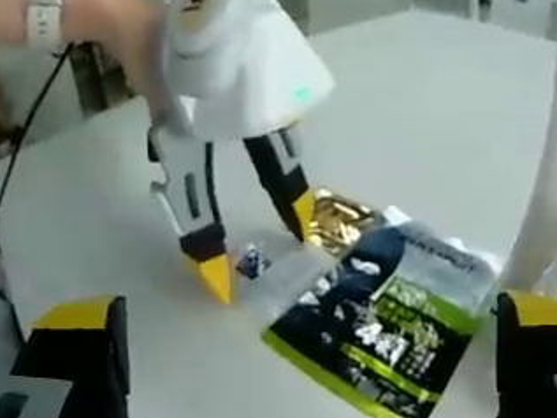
[request] What is the depth value of the surface at (79,209)? Answer in inches.
[reply] approx. 13.9 inches
[request] How far is the wristband near (50,4) from where the picture was taken? Answer in inches.
[reply] approx. 6.1 inches
[request] camera to the surface at (48,13) distance pls
Answer in inches.
[reply] approx. 6.2 inches
[request] Quick one: depth of the surface at (250,197)? Answer in inches.
[reply] approx. 13.9 inches
[request] Which is nearer in depth, the surface at (505,50) or the surface at (213,345)?
[reply] the surface at (213,345)
[request] Say the depth of the pouch near (385,322). Answer in inches.
[reply] approx. 9.2 inches
